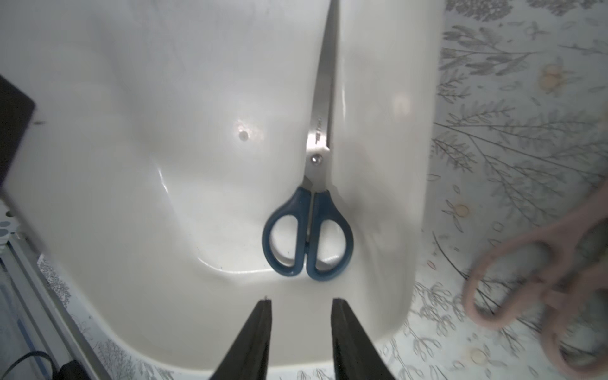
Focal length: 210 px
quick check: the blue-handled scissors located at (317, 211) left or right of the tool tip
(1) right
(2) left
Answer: (1)
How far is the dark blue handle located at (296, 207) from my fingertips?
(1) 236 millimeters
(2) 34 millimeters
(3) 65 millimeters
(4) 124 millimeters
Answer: (3)
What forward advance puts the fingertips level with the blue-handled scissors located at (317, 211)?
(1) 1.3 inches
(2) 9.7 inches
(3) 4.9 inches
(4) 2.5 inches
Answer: (4)
